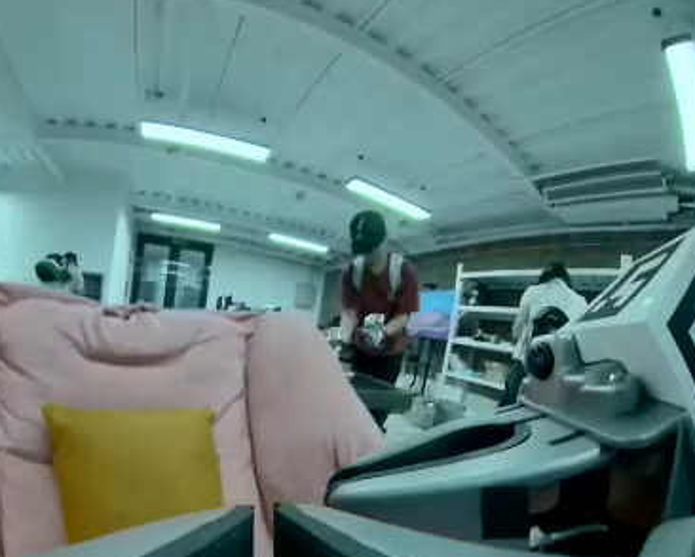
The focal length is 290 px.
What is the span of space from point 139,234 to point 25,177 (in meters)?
2.19

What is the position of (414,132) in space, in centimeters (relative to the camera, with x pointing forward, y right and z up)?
(321.3, 75.9, 157.6)

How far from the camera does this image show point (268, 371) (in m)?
0.44

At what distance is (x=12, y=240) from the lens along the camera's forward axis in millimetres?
2660

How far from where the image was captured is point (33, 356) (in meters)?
0.19

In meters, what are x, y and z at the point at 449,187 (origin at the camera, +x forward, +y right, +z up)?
(4.202, 1.415, 1.278)

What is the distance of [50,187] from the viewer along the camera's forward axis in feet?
10.20

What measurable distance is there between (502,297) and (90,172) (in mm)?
6480

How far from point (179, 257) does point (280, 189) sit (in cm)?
212.5

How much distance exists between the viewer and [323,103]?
2.88 metres

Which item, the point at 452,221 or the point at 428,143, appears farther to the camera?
the point at 452,221

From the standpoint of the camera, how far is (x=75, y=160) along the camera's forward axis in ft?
10.41

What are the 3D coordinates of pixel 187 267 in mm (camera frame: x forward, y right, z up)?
(4681, -2780, 316)

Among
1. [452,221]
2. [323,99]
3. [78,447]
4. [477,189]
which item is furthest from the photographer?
[452,221]

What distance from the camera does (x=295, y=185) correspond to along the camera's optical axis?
4185mm

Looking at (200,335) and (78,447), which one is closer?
(78,447)

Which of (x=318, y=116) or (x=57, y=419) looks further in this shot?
(x=318, y=116)

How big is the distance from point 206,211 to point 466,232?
4490mm

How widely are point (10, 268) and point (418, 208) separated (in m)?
6.03

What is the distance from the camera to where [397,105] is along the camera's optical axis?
2849 millimetres

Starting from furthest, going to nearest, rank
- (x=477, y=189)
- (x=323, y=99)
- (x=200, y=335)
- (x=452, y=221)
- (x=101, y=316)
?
(x=452, y=221), (x=477, y=189), (x=323, y=99), (x=200, y=335), (x=101, y=316)

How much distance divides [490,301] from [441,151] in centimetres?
210.3

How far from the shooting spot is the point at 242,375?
40.7cm
